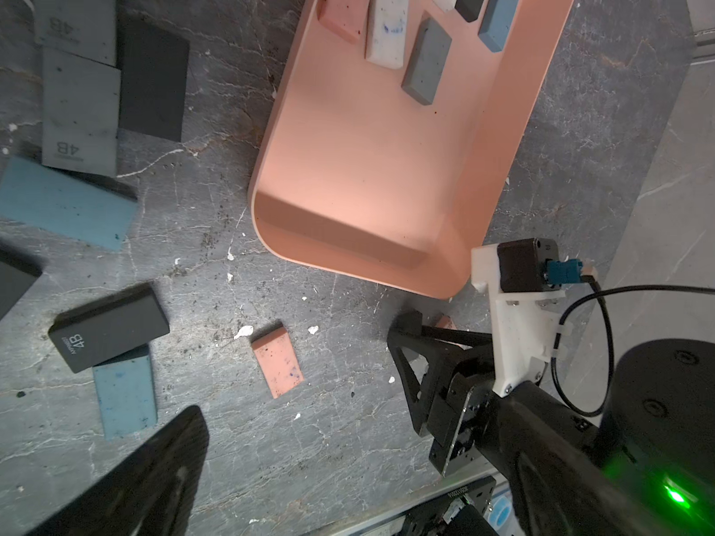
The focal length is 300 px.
Question: Depth of the spot at [258, 443] from the viewer, in inches?
Answer: 9.2 inches.

Question: Depth of the spot at [649, 176] from the viewer, in inches?
Answer: 21.7 inches.

Question: Depth of the spot at [548, 311] from the viewer, in inches?
Answer: 7.6 inches.

Question: Depth of the spot at [59, 309] from the viewer, in inches?
Answer: 5.7 inches.

Question: Depth of the spot at [705, 144] from the viewer, in inches?
Answer: 19.7 inches.

Question: Depth of the spot at [169, 307] from the viewer, in inches?
Answer: 6.8 inches.

Question: Say the depth of the spot at [53, 322]. Answer in inches.
Answer: 5.8 inches.

